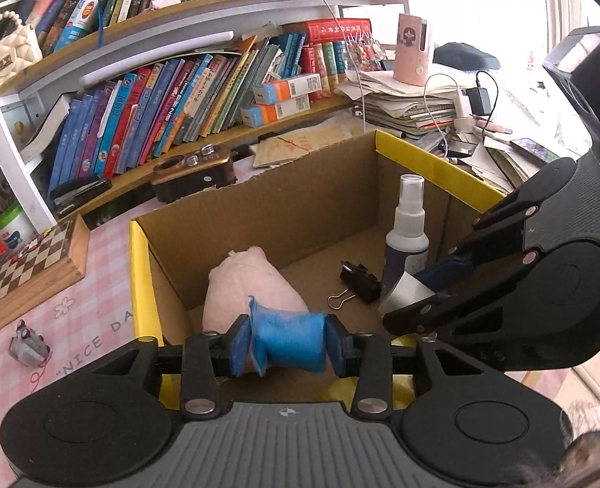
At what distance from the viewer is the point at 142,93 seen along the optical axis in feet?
1.485

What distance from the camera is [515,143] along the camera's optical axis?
35.8 cm

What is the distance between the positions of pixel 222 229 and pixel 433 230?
0.186 m

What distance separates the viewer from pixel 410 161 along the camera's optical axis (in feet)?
0.779

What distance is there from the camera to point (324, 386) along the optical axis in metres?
0.206

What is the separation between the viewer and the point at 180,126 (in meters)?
0.535

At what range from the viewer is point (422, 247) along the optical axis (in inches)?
7.74

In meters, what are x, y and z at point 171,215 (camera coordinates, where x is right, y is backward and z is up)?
(-0.101, -0.215, 0.023)

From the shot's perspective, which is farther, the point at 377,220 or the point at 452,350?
the point at 377,220

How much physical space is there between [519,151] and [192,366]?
1.668 feet

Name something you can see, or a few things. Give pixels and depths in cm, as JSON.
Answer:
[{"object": "pink checked table", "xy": [81, 316], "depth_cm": 28.6}]

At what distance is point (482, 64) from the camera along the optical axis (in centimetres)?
89.5

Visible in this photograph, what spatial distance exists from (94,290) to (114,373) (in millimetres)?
332

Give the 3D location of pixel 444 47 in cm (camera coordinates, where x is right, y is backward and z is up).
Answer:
(63.6, -94.9, 85.4)

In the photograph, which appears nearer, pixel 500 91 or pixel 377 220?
pixel 377 220

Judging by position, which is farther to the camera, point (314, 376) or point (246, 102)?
point (246, 102)

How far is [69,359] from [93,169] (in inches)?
15.38

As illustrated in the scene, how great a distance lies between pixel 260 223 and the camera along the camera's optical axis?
0.846 feet
